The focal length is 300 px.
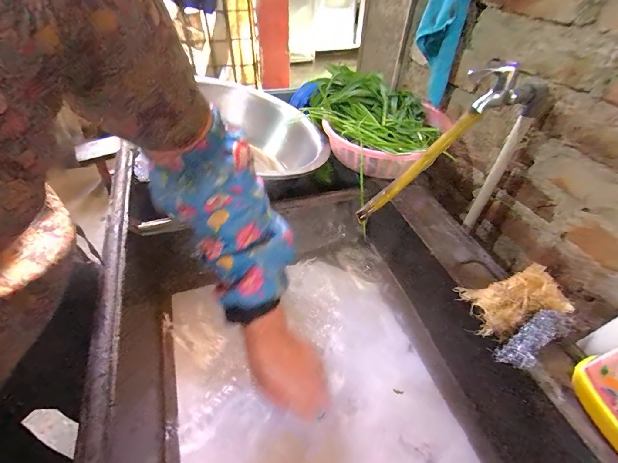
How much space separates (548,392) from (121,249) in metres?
0.585

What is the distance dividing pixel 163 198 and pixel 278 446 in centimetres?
37.4

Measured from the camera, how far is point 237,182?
30.3 centimetres

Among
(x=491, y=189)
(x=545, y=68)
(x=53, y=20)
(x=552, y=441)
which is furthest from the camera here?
(x=491, y=189)

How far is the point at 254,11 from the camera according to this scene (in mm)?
1803

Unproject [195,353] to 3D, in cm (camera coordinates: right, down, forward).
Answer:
(-18.7, 20.2, 49.9)

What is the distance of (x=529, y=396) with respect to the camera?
1.335 feet

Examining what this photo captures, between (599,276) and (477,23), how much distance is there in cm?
47.7

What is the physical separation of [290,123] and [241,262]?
545mm

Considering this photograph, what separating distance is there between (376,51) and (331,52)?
1.646 m

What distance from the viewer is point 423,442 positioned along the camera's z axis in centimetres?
43.8

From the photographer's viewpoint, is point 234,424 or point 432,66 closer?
point 234,424

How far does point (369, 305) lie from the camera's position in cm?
57.6

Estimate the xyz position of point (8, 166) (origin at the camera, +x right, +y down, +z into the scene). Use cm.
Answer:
(-14.8, -3.2, 14.9)

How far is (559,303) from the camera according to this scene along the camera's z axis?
38.2cm

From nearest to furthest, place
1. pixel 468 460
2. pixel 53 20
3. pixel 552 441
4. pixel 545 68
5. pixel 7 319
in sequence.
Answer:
pixel 53 20 → pixel 7 319 → pixel 552 441 → pixel 468 460 → pixel 545 68

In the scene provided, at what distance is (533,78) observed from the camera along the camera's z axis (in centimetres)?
49.4

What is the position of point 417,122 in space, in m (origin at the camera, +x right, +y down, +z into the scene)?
(0.228, -0.232, 0.639)

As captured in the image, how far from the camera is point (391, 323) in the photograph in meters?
0.552

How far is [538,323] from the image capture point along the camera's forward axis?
359 millimetres

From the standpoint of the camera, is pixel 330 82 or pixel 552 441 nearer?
pixel 552 441

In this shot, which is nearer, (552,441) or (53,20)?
(53,20)

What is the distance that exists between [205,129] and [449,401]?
20.24 inches
